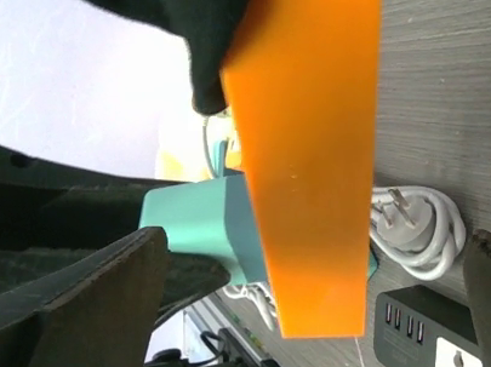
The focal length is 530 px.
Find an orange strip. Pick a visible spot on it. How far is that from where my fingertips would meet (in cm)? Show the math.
Where the fingertips would meet: at (311, 239), depth ≈ 14.9 cm
Orange strip: at (301, 61), depth ≈ 10.2 cm
Ahead = object depth - fingertip depth = 10.2 - 14.9 = -4.7 cm
Right of the fingertips ≈ -0.1 cm
Down from the fingertips ≈ -4.0 cm
Total distance = sqrt(ahead^2 + right^2 + down^2) = sqrt((-4.7)^2 + (-0.1)^2 + (-4.0)^2) = 6.2 cm
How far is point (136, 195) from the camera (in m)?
0.204
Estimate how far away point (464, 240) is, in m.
0.313
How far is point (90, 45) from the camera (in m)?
0.775
